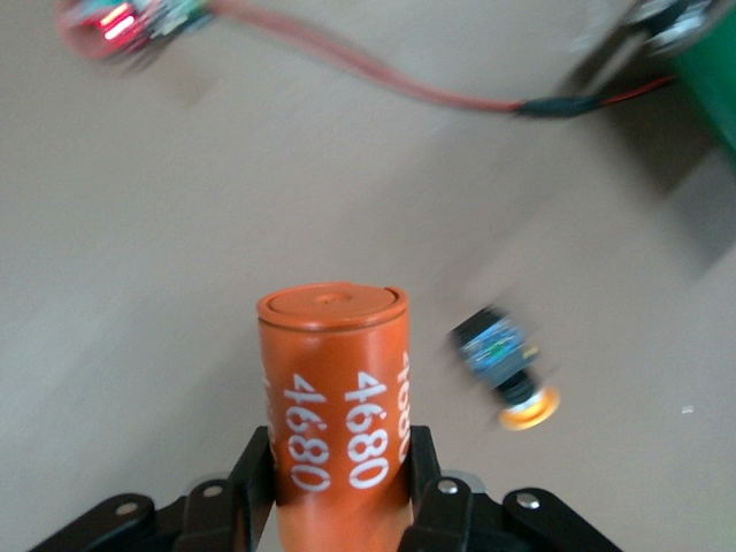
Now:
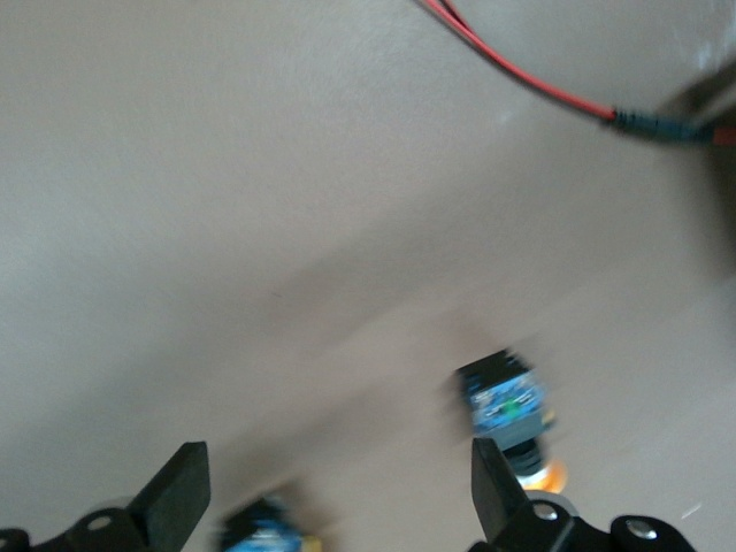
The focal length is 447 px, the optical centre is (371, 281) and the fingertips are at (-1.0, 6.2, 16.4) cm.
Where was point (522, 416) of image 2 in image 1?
[507, 354]
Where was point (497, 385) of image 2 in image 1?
[480, 334]
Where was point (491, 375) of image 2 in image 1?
[476, 327]
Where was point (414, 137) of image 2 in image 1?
[367, 165]
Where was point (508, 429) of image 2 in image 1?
[498, 367]
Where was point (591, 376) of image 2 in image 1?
[563, 311]
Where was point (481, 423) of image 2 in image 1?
[474, 367]
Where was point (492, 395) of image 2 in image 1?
[477, 342]
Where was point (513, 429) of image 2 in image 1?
[502, 366]
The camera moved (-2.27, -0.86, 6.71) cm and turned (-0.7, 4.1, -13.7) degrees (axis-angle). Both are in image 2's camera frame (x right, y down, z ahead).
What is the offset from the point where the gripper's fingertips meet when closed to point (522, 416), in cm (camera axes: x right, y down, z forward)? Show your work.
In image 1: (507, 354)
Lens distortion: small
Corrected for the turn = (507, 354) rotated by (0.7, -4.1, 13.7) degrees = (453, 373)
Parallax in x = 453 - 522 = -69 px
Pixels from centre = 453 - 371 = 82 px
Depth = (focal length * move right - pixels from centre * move ahead) / parallax = (447 * (-2.27) - 82 * 6.71) / (-69) = (-1014.69 - 550.22) / (-69) = -1564.91 / (-69) = 22.7 cm
Right of the camera = (x - centre x) * depth / focal length = (522 - 371) * 22.7 / 447 = 7.7 cm
Down from the camera = (y - centre y) * depth / focal length = (416 - 281) * 22.7 / 447 = 6.9 cm
From the fingertips = (right, down, depth) - fingertips = (7.7, 6.9, 22.7) - (-1.0, 6.2, 16.4) = (8.7, 0.7, 6.3) cm
Between the fingers? no
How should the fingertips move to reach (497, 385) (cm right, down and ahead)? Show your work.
In image 1: (480, 334)
Lens distortion: small
Corrected for the turn = (480, 334) rotated by (0.7, -4.1, 13.7) degrees = (432, 348)
Parallax in x = 432 - 497 = -65 px
Pixels from centre = 432 - 371 = 61 px
Depth = (focal length * move right - pixels from centre * move ahead) / parallax = (447 * (-2.27) - 61 * 6.71) / (-65) = (-1014.69 - 409.31) / (-65) = -1424 / (-65) = 21.9 cm
Right of the camera = (x - centre x) * depth / focal length = (497 - 371) * 21.9 / 447 = 6.2 cm
Down from the camera = (y - centre y) * depth / focal length = (385 - 281) * 21.9 / 447 = 5.1 cm
From the fingertips = (right, down, depth) - fingertips = (6.2, 5.1, 21.9) - (-1.0, 6.2, 16.4) = (7.2, -1.1, 5.5) cm
Between the fingers? no
